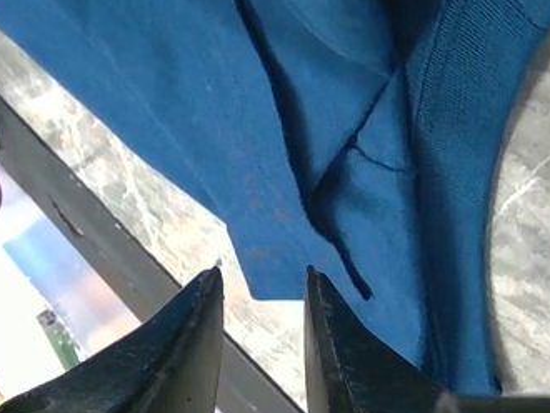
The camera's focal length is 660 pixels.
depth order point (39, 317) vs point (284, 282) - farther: point (39, 317)
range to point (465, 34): 0.144 metres
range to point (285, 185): 0.212 metres
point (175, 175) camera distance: 0.301 metres
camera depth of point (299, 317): 0.303 metres
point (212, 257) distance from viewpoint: 0.351 metres
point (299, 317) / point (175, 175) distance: 0.086 metres
